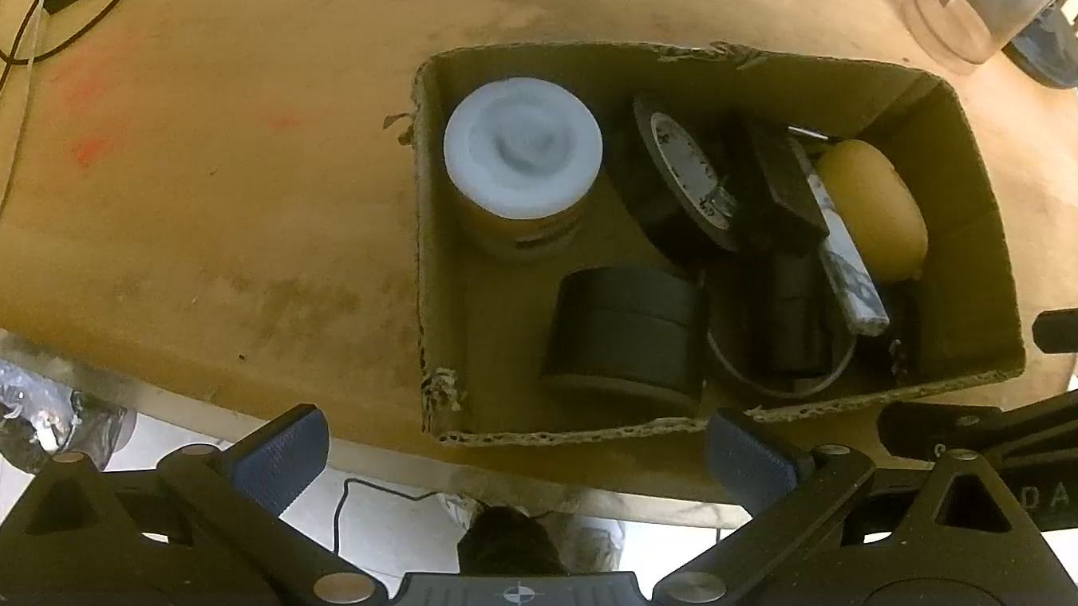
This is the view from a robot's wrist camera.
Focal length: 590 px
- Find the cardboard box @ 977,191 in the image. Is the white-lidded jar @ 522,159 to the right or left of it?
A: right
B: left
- B
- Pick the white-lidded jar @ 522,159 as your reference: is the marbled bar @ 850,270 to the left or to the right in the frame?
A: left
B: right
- B
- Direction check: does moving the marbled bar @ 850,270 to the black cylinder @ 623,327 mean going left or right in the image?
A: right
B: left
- B
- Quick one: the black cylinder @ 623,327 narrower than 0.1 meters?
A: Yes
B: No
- A
